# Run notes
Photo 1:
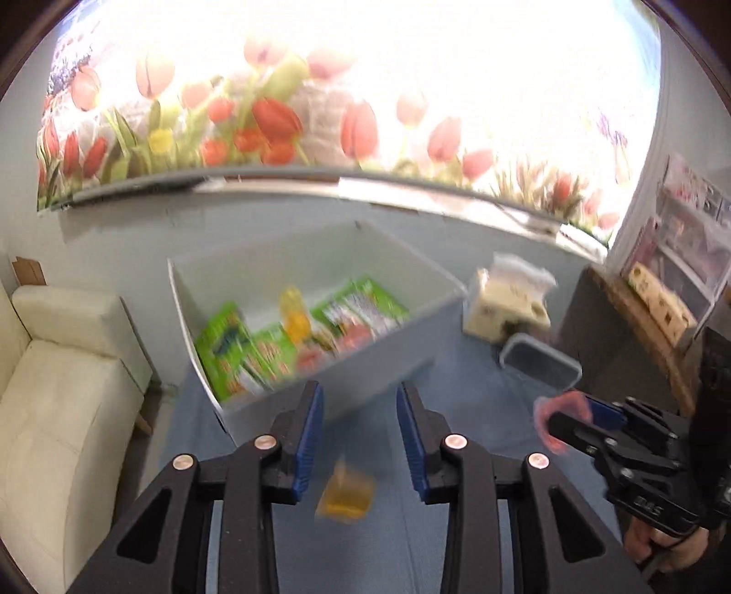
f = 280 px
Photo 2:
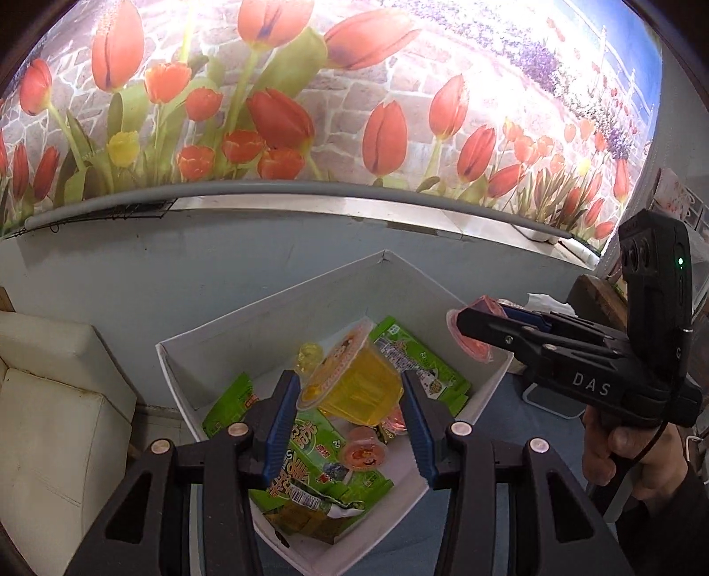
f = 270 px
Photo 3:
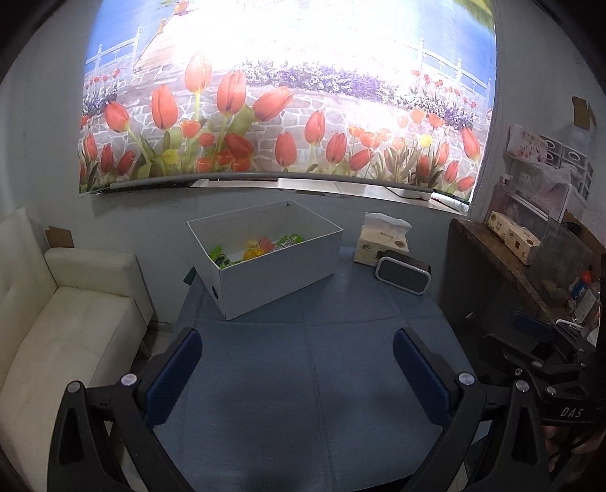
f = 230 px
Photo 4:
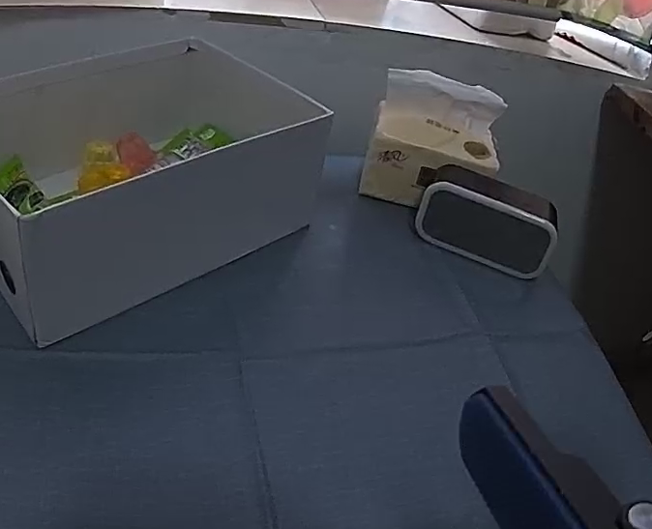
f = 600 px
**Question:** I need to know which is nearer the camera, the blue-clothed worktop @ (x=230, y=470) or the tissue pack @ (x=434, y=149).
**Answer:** the blue-clothed worktop

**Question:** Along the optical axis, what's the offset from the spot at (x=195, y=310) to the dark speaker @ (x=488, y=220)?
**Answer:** 9.5 centimetres

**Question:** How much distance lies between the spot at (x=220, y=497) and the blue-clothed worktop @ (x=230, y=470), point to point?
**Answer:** 2.1 centimetres

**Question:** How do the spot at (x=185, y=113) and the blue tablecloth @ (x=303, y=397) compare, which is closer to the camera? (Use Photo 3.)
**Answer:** the blue tablecloth @ (x=303, y=397)

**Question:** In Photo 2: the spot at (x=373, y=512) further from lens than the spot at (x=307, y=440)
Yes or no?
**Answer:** no

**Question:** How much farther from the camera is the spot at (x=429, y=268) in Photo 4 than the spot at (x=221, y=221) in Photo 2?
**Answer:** 21.1 centimetres

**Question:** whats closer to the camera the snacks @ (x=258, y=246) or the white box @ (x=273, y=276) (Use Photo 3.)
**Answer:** the white box

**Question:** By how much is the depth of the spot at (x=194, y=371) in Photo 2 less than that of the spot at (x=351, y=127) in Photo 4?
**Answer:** 55.8 centimetres

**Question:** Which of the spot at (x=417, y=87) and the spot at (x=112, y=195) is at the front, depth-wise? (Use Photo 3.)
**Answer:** the spot at (x=417, y=87)

